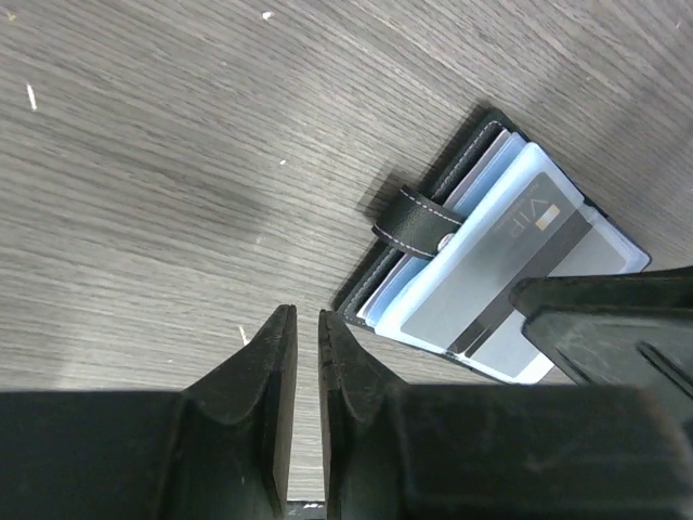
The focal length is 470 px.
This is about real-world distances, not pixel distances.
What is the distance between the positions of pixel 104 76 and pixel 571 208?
183 millimetres

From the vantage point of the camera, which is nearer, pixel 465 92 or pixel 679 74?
pixel 465 92

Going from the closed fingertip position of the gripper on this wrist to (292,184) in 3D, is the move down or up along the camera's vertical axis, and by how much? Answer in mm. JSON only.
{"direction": "up", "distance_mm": 45}

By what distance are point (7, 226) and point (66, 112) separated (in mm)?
41

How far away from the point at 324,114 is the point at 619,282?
0.448 ft

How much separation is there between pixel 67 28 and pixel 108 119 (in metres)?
0.03

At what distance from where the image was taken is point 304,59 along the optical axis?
0.474 feet

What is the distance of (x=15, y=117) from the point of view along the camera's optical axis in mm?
121

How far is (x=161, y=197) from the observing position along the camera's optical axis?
148 millimetres

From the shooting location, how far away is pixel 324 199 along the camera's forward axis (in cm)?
17.2

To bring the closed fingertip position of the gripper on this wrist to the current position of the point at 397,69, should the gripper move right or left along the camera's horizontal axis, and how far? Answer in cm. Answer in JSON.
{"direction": "right", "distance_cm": 3.0}

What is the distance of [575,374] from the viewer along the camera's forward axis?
0.17 m

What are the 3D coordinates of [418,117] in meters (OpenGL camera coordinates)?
(0.026, 0.051, -0.170)

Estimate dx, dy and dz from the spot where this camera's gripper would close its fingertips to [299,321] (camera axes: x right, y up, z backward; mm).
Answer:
(-7, -7, -49)

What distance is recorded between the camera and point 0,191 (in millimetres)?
128

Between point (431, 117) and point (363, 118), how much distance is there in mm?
27

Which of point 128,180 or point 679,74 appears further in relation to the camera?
point 679,74

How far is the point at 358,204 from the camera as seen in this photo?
179 mm

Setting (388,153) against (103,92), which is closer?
(103,92)

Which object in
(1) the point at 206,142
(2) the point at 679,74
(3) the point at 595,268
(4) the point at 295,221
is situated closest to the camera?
(1) the point at 206,142

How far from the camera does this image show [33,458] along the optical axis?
0.03 m

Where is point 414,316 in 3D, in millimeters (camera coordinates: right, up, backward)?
(28, -24, -201)

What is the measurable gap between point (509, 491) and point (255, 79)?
13.7 centimetres

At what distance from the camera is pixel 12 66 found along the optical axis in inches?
4.54

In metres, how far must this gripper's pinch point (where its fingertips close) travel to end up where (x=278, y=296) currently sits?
0.04

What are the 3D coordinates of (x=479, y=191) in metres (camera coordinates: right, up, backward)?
(0.050, 0.026, -0.183)

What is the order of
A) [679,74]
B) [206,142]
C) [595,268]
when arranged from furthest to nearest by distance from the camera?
1. [595,268]
2. [679,74]
3. [206,142]
